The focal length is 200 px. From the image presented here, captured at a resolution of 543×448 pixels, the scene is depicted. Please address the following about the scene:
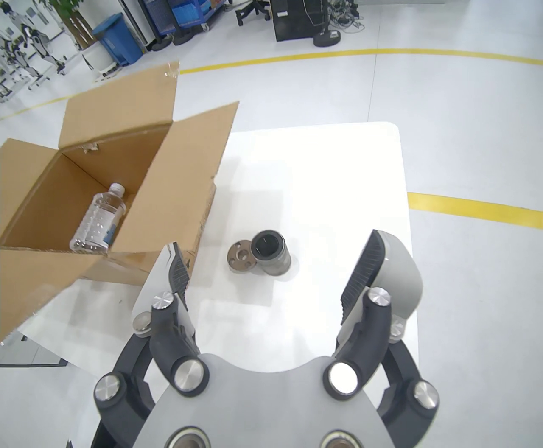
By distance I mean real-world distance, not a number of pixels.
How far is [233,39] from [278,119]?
5.880ft

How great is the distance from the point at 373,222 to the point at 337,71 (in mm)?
1854

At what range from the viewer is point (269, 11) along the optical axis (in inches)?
96.57

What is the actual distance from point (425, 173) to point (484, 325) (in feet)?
2.335

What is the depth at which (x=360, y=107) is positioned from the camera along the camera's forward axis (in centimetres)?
138.3

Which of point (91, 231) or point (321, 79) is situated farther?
point (321, 79)

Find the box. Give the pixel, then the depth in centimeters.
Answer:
(169, 178), 26.3 centimeters

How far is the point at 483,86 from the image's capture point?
48.93 inches

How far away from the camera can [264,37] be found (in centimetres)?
223.2

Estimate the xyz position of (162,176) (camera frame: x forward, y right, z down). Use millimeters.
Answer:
(269, -140, -64)

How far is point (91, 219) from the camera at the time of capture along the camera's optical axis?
434 mm

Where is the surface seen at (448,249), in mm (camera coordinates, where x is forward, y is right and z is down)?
(858, 753, 94)

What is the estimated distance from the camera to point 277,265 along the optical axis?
0.970 feet

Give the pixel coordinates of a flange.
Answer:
[265, 252]

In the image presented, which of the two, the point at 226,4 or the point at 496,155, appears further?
the point at 226,4

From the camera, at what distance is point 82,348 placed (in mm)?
369

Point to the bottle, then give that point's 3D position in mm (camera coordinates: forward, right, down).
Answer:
[99,222], at (437, -366, -10)

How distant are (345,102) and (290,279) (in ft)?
5.101

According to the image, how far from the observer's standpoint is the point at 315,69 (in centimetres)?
172.0

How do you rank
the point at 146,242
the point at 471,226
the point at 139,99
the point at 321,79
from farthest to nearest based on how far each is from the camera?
1. the point at 321,79
2. the point at 471,226
3. the point at 139,99
4. the point at 146,242
